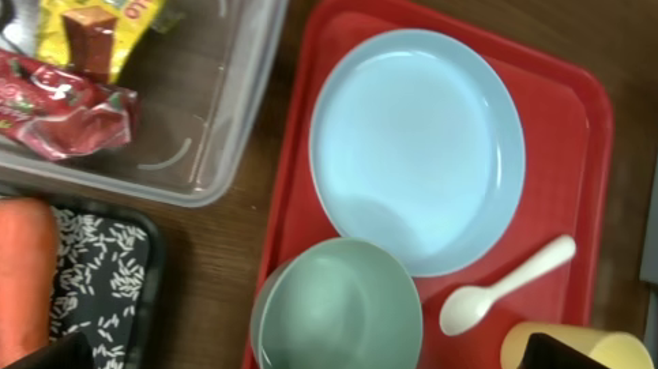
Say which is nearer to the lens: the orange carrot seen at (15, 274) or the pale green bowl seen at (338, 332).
That would be the orange carrot.
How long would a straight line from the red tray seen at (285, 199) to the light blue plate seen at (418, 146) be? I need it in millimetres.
I'd say 117 millimetres.
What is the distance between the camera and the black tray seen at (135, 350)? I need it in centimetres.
About 27.4 centimetres from the camera.
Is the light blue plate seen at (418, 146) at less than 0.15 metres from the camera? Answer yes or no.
No
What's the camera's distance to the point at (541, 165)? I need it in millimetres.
The depth is 401 millimetres.
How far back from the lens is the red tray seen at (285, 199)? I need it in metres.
The depth is 0.311 metres.
